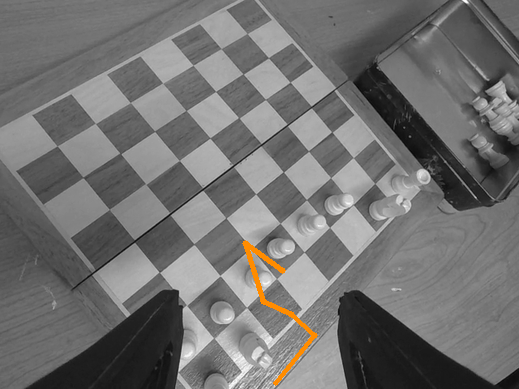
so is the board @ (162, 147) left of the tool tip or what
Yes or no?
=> yes
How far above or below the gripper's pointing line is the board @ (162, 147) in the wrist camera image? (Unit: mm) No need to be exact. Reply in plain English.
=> 4 millimetres up.
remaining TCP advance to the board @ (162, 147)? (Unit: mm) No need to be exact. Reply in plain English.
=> Around 163 millimetres forward.
